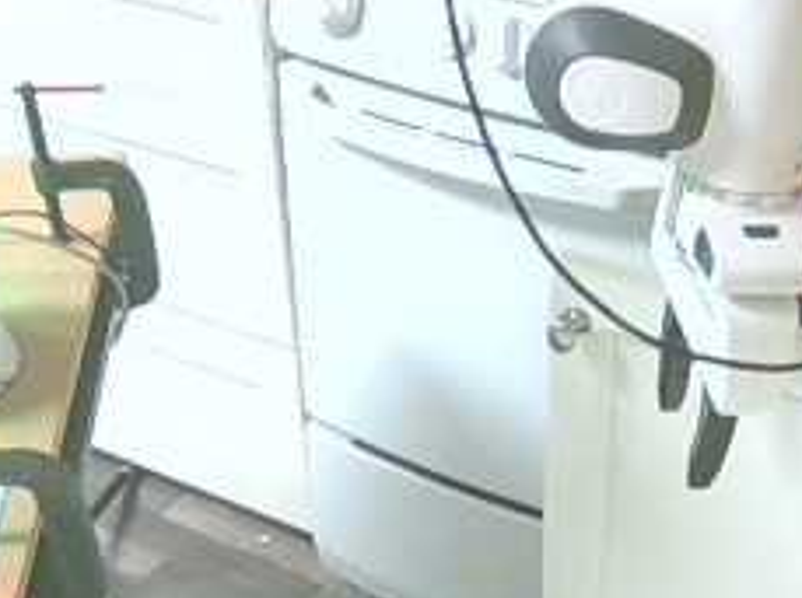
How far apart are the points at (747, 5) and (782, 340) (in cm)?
19.2
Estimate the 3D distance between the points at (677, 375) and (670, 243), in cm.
10.2
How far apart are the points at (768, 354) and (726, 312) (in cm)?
3.7
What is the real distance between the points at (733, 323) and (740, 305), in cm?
1.1
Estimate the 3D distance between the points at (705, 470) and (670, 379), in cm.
8.5
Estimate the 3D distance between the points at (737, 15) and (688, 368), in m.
0.293
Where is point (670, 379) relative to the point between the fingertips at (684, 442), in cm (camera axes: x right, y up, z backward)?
-0.9, 4.5, -1.1
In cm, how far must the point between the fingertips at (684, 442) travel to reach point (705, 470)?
4.7
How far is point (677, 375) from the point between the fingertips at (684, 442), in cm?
4.9
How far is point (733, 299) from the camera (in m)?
0.803
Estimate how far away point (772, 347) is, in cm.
81.1
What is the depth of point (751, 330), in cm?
80.4
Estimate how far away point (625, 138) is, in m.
0.781
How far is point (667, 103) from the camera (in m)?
0.768
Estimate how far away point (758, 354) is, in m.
0.812
